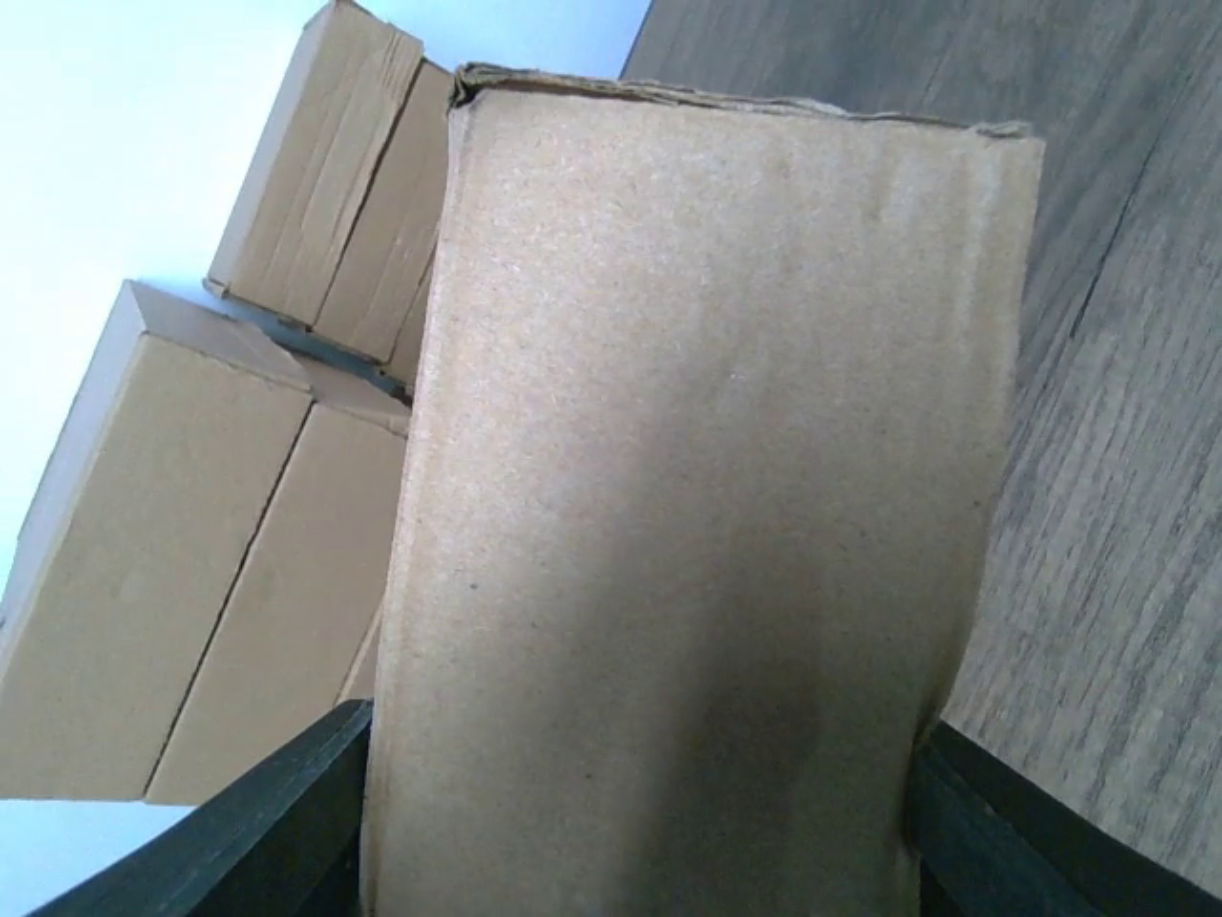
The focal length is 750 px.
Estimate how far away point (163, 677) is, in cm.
29.1
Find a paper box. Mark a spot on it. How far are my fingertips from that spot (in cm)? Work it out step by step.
Where the fingertips would meet: pixel (623, 737), depth ≈ 9.5 cm
Paper box: pixel (302, 602), depth ≈ 31.5 cm
Ahead = object depth - fingertip depth = 31.5 - 9.5 = 22.0 cm
Right of the fingertips ≈ -13.4 cm
Down from the fingertips ≈ 2.4 cm
Distance = √(ahead² + right² + down²) = √(22.0² + (-13.4)² + 2.4²) = 25.9 cm
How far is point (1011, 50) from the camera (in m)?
0.32
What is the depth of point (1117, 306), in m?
0.26
